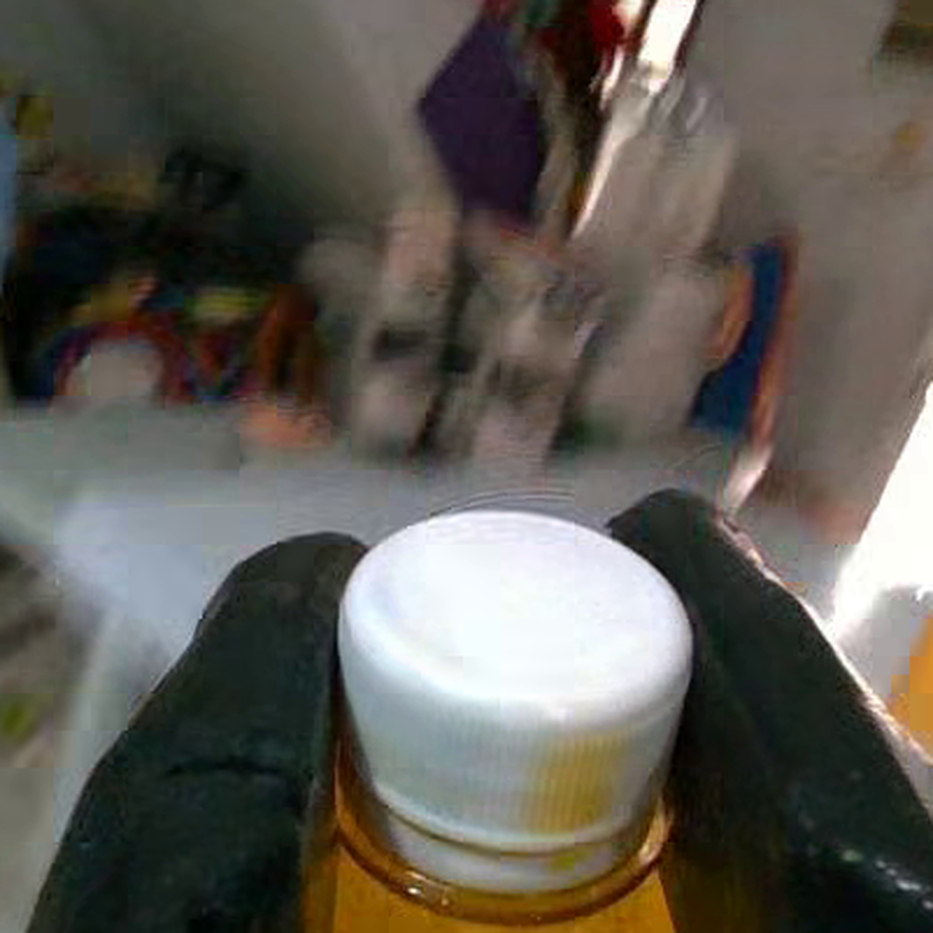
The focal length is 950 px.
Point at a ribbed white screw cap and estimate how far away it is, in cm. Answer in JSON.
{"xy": [517, 673], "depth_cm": 6.5}
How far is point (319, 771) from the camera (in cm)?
6.1
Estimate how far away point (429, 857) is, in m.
0.069
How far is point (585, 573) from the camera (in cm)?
7.5
